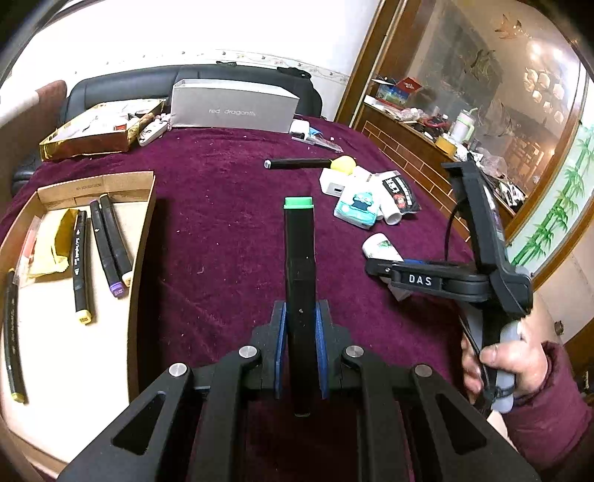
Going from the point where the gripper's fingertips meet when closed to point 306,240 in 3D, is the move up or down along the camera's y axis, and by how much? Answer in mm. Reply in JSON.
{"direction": "up", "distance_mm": 39}

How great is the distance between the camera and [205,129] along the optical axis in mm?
413

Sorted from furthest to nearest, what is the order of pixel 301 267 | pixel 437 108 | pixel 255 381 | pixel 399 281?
pixel 437 108
pixel 399 281
pixel 301 267
pixel 255 381

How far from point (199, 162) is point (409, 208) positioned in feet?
1.197

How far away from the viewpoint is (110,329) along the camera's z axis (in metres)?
0.125

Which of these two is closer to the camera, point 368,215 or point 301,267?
point 301,267

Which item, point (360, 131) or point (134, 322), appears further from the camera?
point (360, 131)

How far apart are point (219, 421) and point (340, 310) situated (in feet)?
0.577

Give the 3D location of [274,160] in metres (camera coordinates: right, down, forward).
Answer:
(-0.039, -0.150, 0.358)

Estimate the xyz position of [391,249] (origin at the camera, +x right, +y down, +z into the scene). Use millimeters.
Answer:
(109, -1, 251)

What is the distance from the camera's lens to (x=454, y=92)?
824 millimetres

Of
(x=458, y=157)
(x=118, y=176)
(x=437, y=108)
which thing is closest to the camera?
(x=118, y=176)

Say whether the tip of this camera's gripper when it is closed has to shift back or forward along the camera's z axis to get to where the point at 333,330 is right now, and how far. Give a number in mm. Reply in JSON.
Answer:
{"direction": "back", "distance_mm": 38}

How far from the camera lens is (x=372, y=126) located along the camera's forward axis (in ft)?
4.035

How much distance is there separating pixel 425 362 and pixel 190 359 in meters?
0.218

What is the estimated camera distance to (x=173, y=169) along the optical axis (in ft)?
0.952

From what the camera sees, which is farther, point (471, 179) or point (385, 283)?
point (385, 283)

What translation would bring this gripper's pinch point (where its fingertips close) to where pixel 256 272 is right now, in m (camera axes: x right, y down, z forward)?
(-0.039, -0.014, 0.083)

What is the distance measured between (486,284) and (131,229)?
32.1 cm

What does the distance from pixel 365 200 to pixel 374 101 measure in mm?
1281

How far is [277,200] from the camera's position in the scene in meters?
0.304

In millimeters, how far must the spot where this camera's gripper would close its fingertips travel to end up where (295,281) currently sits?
31

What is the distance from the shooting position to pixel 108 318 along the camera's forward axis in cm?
12.9

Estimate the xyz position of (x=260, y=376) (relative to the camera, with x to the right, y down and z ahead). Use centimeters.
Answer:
(-1.3, 4.4, 7.1)

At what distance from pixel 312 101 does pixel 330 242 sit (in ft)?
5.060

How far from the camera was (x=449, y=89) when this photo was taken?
848 mm

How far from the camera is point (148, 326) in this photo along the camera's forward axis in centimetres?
14.4
